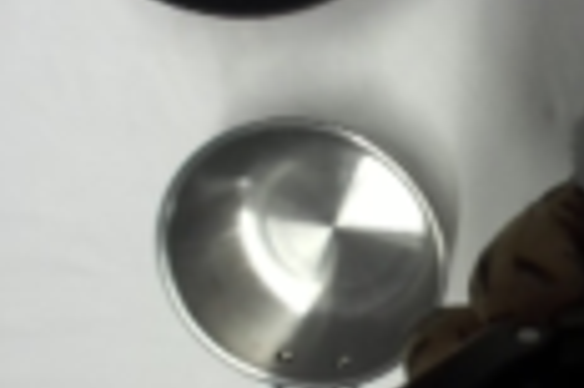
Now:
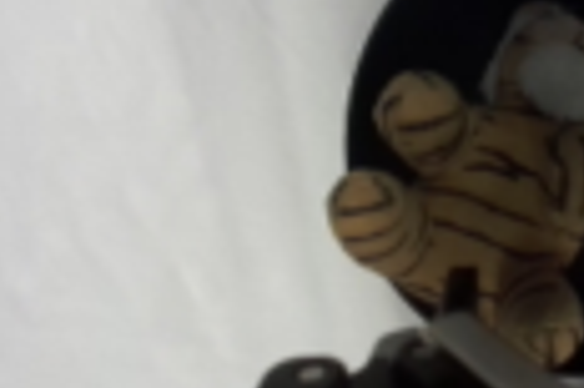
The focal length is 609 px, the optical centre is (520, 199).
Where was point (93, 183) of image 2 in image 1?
out of view
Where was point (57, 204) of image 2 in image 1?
out of view
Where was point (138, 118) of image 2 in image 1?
out of view
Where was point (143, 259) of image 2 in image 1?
out of view
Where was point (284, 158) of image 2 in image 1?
out of view
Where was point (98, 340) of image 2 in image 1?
out of view
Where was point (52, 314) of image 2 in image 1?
out of view
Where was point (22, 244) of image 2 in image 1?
out of view
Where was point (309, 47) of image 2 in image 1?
out of view
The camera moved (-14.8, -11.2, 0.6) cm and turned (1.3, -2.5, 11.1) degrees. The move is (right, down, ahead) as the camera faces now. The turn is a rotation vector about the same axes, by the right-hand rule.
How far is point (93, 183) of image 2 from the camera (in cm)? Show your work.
Same point in image 1: out of view, so can't triangulate
Depth ≈ 28.2 cm
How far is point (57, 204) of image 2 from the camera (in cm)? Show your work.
Same point in image 1: out of view, so can't triangulate
Depth ≈ 28.4 cm
